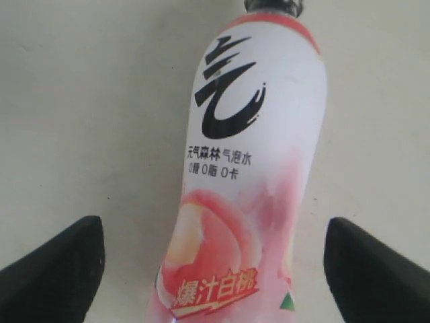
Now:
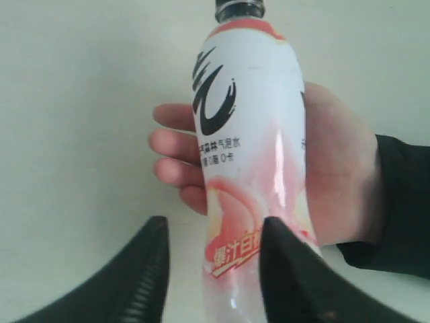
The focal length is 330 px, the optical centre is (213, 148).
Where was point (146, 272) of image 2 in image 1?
on the gripper
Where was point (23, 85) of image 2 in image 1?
out of view
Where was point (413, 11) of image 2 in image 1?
out of view
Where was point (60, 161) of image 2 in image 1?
out of view
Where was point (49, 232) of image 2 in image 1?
out of view
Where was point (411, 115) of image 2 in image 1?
out of view
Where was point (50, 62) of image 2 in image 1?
out of view
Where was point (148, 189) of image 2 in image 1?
out of view
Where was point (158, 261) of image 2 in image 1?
on the gripper
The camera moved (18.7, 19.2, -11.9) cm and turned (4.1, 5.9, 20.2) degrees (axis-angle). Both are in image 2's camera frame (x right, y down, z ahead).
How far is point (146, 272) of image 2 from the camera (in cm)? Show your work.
In image 1: it moves with the camera, so can't triangulate
Depth ≈ 8.4 cm
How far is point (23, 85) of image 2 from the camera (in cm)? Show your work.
In image 1: out of view, so can't triangulate
Depth ≈ 28.9 cm
